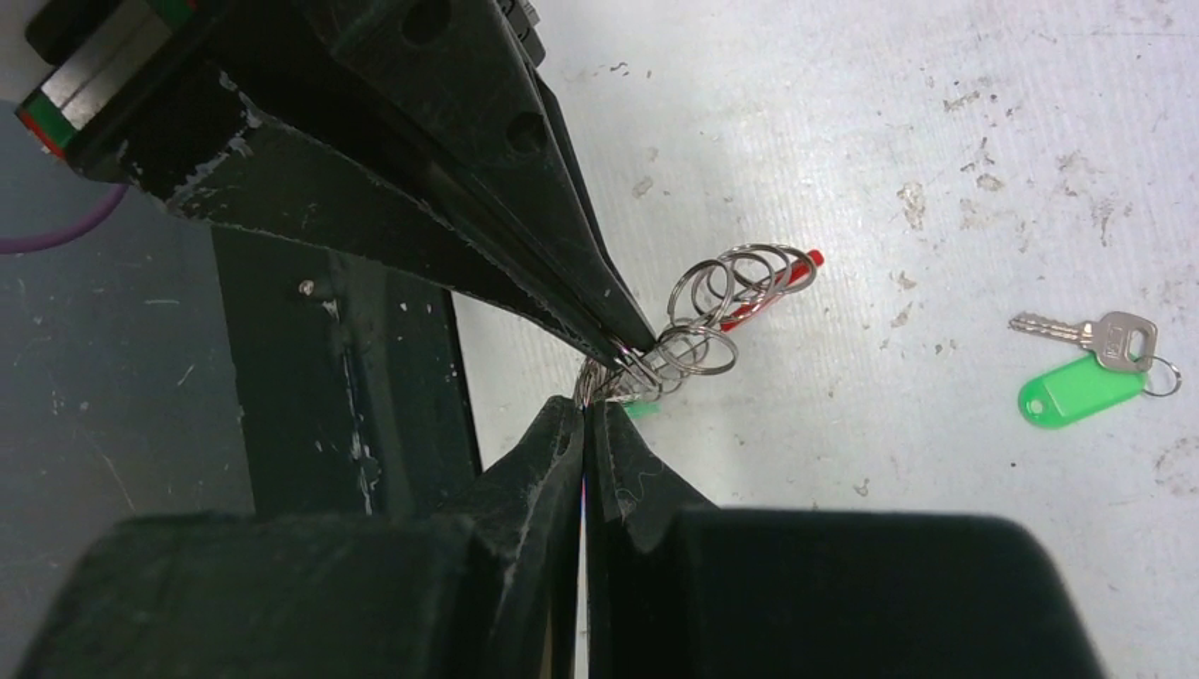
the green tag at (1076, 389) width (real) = 22 millimeters
